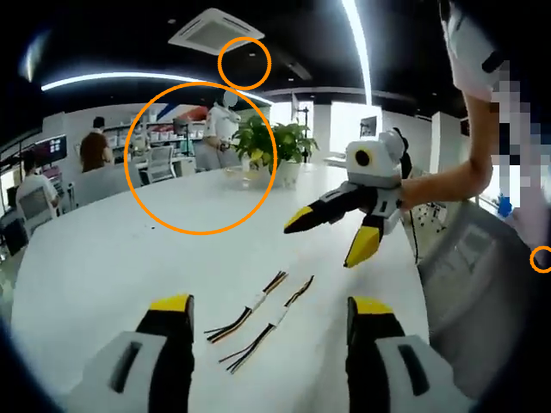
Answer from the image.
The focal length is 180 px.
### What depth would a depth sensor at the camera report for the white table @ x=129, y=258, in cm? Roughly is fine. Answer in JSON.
{"value_cm": 27}

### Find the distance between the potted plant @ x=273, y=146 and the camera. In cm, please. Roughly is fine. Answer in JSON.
{"value_cm": 72}

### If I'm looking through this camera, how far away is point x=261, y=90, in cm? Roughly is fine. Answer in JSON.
{"value_cm": 469}

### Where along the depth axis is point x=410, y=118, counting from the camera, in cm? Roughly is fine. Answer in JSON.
{"value_cm": 354}

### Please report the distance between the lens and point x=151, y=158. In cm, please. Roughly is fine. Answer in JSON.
{"value_cm": 244}

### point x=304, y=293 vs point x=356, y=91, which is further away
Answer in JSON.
{"value": "point x=356, y=91"}

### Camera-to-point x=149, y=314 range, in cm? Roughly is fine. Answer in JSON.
{"value_cm": 7}

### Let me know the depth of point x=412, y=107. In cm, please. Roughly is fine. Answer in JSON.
{"value_cm": 333}

